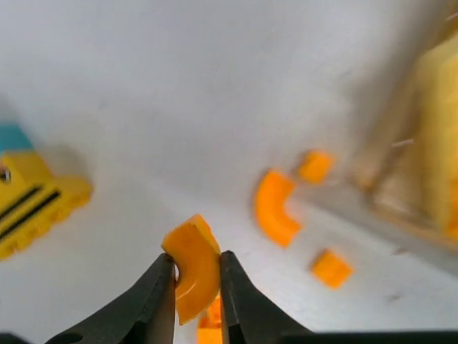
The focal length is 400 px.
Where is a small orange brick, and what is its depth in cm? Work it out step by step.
Pixel: (331, 269)
Opposite edges: (317, 258), (344, 280)
Apparent span = sqrt((344 - 317)**2 + (280 - 258)**2) = 35 px
Real span ~ 1.8 cm
Depth = focal length * real span / apparent span = 400 * 1.8 / 35 = 20.6 cm
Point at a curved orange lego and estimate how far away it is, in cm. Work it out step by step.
Pixel: (279, 227)
Opposite edges: (270, 170), (282, 246)
Apparent span = sqrt((282 - 270)**2 + (246 - 170)**2) = 77 px
Real span ~ 4.2 cm
Depth = focal length * real span / apparent span = 400 * 4.2 / 77 = 21.8 cm
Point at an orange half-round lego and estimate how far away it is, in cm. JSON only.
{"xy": [192, 246], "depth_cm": 13.8}
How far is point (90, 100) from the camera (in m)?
0.219
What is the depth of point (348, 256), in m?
0.220
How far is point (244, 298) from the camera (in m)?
0.098
